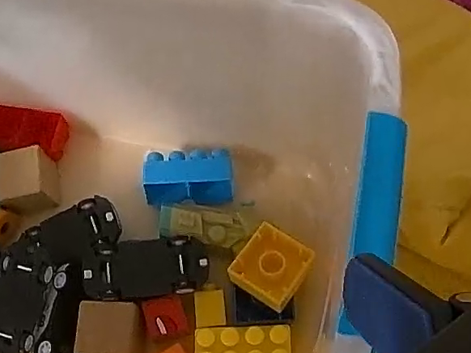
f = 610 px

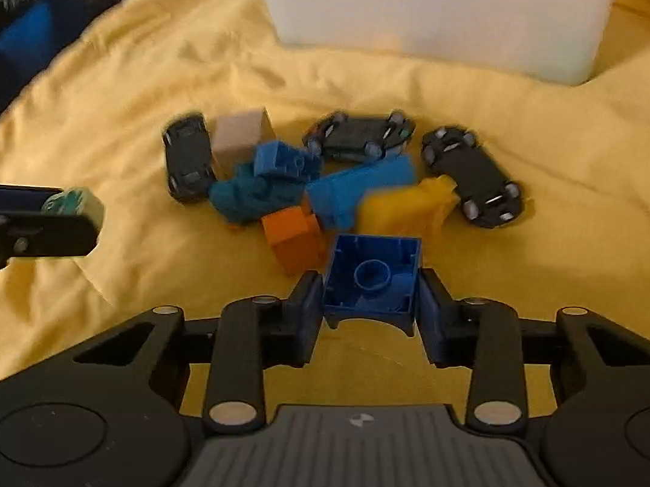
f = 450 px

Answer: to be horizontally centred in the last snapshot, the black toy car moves left.
